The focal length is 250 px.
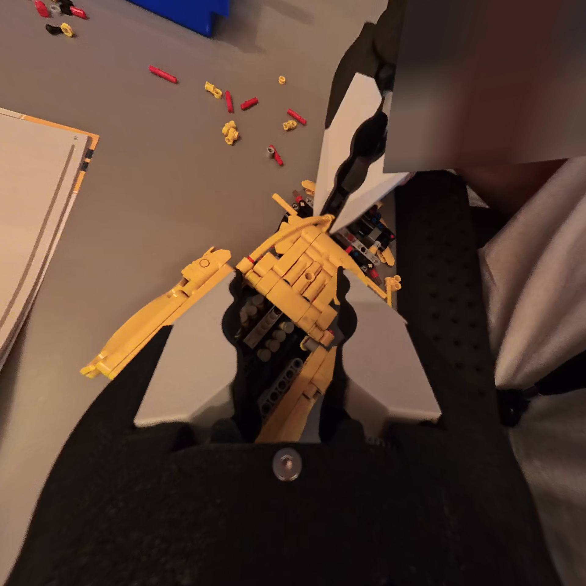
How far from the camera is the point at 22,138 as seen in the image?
0.596 feet

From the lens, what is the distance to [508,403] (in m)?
0.228

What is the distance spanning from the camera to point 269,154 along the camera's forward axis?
24.6cm

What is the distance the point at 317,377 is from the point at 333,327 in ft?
0.229

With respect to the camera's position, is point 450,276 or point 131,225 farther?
point 450,276

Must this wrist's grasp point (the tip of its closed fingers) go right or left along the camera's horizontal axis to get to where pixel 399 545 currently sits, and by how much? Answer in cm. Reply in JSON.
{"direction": "right", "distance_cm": 1.7}

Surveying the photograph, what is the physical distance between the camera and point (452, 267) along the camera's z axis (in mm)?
260

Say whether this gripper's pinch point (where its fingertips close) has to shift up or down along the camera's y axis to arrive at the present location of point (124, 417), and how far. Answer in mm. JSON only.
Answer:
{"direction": "down", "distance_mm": 46}

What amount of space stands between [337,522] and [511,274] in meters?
0.304

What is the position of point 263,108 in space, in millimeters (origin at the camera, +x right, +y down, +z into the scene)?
(-32, -200, 266)

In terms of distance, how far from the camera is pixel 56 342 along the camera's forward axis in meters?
0.156

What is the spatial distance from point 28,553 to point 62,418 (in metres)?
0.144

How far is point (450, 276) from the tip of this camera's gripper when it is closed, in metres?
0.194

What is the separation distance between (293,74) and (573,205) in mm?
320

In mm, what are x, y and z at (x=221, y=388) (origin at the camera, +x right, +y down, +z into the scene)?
(-20, 27, 68)

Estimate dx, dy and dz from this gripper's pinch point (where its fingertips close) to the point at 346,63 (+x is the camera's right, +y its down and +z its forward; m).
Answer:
(0.036, -0.141, 0.014)

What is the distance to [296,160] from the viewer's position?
261 millimetres

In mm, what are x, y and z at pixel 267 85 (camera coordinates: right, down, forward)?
(-28, -234, 277)

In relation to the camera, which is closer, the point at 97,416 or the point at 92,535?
the point at 92,535

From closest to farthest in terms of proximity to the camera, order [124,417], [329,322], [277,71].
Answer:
[124,417], [329,322], [277,71]

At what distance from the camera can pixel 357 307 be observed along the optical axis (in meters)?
0.101

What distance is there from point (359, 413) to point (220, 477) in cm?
4.0

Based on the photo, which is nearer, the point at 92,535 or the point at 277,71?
the point at 92,535

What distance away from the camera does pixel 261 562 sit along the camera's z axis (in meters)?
0.038

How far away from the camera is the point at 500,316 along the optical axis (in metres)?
0.250

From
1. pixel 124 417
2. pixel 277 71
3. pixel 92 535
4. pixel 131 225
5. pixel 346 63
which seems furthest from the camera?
pixel 277 71

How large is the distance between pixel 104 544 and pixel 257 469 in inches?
1.01
